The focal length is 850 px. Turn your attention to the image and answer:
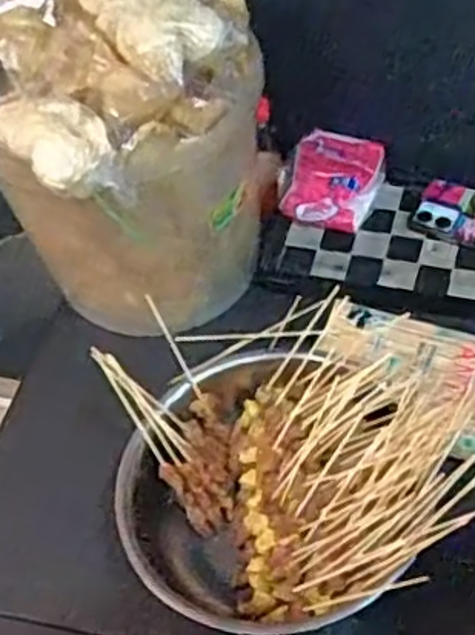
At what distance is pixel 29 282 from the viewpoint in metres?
1.159

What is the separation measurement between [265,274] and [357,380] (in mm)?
247

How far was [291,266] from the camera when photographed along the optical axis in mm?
1000

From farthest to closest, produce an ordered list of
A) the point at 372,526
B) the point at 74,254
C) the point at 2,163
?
the point at 74,254 → the point at 2,163 → the point at 372,526

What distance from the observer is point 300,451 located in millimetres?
812

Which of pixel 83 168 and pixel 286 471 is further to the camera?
pixel 286 471

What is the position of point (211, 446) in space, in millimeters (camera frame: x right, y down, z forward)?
(-25, 128, 843)

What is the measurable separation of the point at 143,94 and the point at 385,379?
0.327 metres

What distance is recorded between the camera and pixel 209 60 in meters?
0.767

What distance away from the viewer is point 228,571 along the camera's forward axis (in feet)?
2.612

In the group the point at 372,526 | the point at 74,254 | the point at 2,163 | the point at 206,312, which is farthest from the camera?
the point at 206,312

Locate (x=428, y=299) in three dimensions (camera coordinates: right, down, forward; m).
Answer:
(0.212, -0.021, 0.939)

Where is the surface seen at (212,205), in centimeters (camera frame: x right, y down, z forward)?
(-2.2, -11.0, 87.1)

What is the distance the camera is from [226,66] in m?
0.785

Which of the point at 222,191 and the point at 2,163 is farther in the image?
the point at 222,191

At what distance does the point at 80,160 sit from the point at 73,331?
48.9cm

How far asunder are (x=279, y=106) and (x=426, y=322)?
30.3 centimetres

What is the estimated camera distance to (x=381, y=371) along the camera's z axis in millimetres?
795

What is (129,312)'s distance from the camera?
0.957 m

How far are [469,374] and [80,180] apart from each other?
1.417ft

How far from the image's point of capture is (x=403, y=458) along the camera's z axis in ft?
2.371

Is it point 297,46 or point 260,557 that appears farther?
point 297,46

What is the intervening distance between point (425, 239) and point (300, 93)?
0.700ft
